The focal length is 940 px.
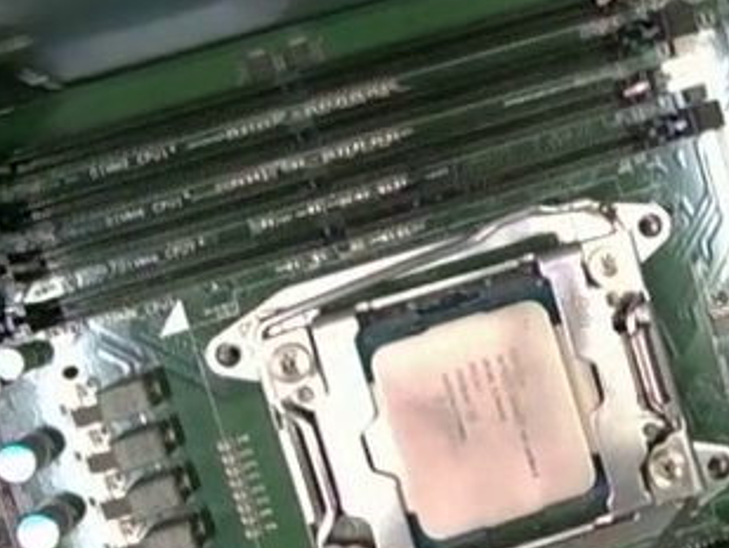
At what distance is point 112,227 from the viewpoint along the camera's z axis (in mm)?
201

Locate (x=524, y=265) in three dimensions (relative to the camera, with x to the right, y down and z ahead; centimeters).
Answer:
(3.4, -0.2, 19.6)

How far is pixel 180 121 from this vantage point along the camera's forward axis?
0.655 feet

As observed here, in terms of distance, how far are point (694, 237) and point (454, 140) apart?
5.7 cm

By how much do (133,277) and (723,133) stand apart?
129 mm

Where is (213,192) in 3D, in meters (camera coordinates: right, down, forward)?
(-0.031, -0.017, 0.201)

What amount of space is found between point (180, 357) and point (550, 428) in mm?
79

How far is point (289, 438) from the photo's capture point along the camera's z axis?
7.89 inches

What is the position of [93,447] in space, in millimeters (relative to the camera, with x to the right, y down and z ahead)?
(-55, 36, 205)

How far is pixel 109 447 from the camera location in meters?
0.200

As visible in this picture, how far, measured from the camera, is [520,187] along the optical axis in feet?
0.650

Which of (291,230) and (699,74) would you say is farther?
(291,230)

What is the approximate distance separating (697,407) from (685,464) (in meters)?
0.013

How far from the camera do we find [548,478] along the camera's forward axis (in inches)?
7.67

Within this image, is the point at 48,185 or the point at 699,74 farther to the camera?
the point at 48,185

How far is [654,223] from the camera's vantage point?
0.198 metres

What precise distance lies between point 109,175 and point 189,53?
30 millimetres

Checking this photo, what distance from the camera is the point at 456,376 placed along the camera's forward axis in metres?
0.194

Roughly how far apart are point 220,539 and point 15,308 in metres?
0.063

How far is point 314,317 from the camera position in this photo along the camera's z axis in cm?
19.9
